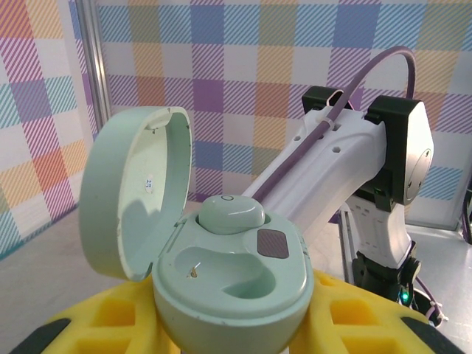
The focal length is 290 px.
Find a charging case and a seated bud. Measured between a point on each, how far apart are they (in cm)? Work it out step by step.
Charging case: at (228, 284), depth ~ 6.8 cm
Seated bud: at (230, 214), depth ~ 8.5 cm
Offset across the image ~ 1.4 cm
Depth offset = 8.5 - 6.8 = 1.7 cm
Distance = sqrt(offset across the image**2 + depth offset**2) = sqrt(1.4**2 + 1.7**2) = 2.2 cm
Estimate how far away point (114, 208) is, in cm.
5.9
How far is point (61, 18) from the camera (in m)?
0.718
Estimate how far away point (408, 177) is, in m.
0.241
